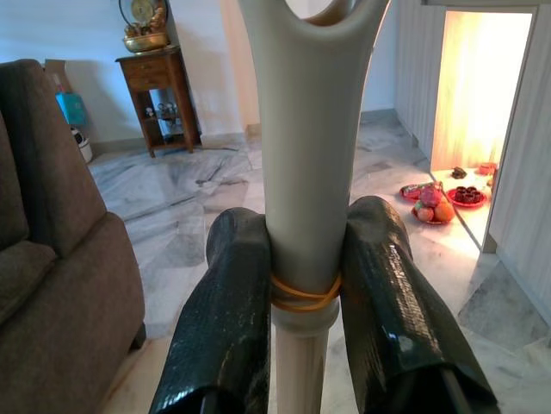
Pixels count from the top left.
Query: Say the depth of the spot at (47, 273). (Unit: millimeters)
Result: 816mm
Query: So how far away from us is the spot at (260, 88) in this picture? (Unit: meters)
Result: 0.070m
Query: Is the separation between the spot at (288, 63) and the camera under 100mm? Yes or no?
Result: yes
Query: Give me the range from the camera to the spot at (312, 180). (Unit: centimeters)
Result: 7.4cm
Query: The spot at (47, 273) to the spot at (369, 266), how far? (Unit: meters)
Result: 0.943m
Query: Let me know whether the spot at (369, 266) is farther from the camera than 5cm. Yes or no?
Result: yes
